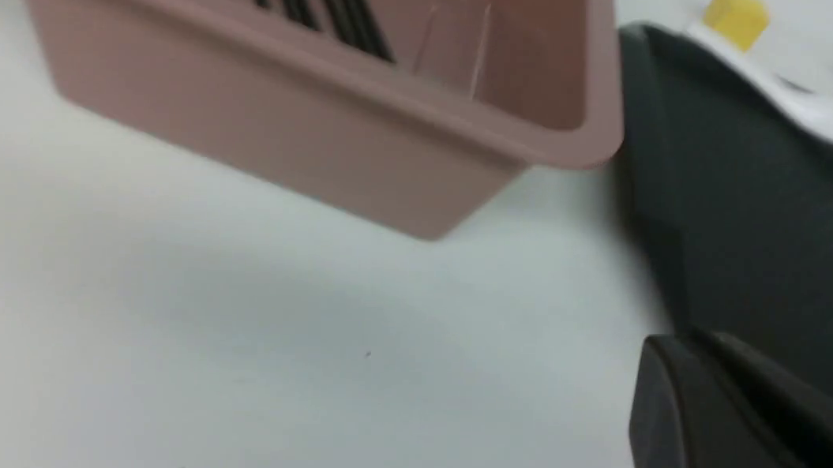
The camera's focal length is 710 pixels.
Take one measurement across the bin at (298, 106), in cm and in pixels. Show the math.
Actual size ≈ 20.2 cm
Edge pixels: (52, 78), (619, 78)
Size in the image = 619 - 52 = 567 px
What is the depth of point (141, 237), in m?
0.248
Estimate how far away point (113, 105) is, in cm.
25.3
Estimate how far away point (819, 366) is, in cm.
32.7
